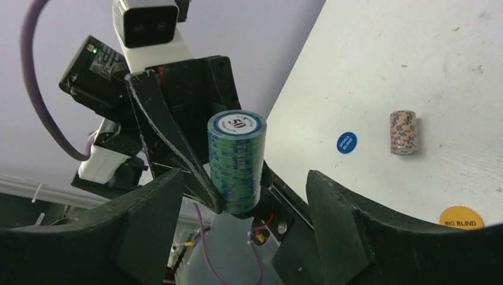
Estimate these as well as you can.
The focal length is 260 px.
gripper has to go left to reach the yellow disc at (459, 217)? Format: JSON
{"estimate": false}
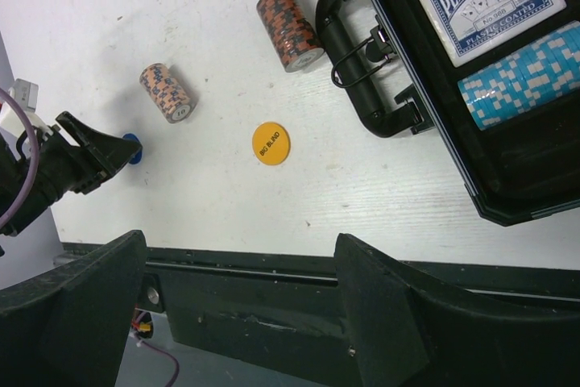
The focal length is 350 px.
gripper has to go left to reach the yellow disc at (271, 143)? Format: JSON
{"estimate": false}
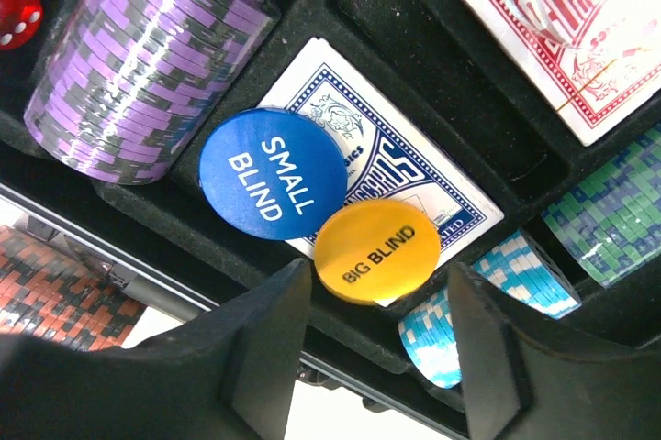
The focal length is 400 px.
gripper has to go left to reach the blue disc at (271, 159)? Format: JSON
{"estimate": true}
